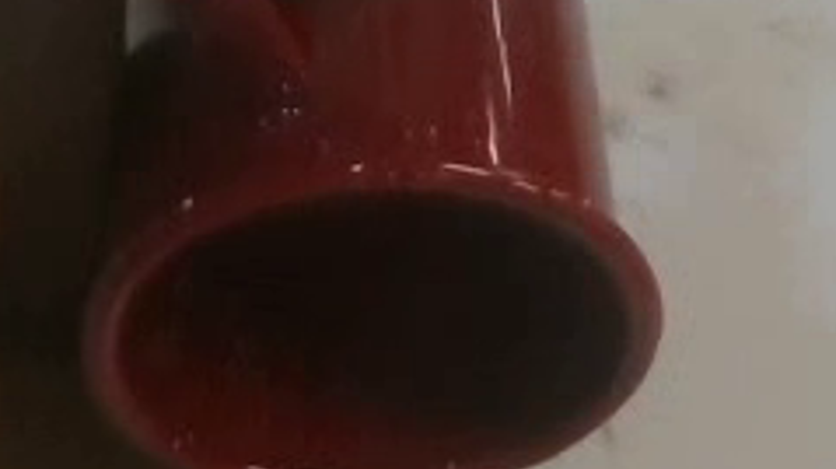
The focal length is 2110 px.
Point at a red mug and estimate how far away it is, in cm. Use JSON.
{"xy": [369, 288], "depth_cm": 41.3}
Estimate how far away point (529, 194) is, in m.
0.33
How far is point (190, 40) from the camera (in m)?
0.33
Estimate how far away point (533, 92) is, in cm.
34.8
